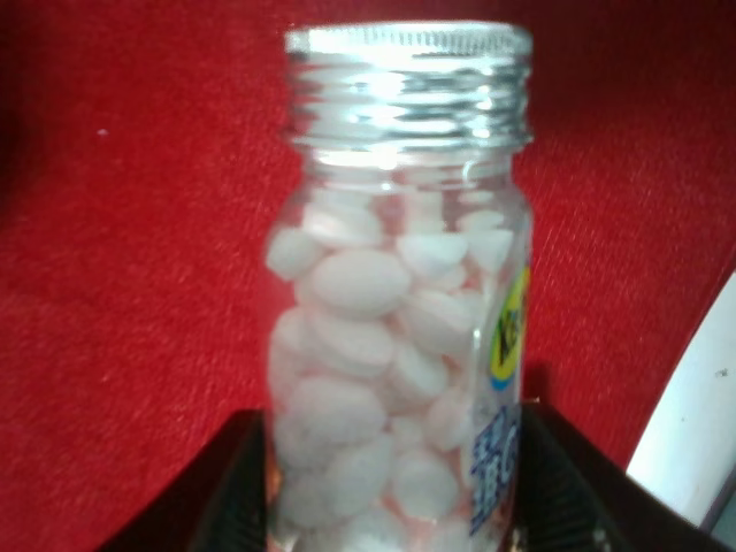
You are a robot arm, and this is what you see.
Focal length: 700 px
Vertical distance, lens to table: 22.6 cm
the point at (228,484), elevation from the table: 14.9 cm
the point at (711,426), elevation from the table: 0.0 cm
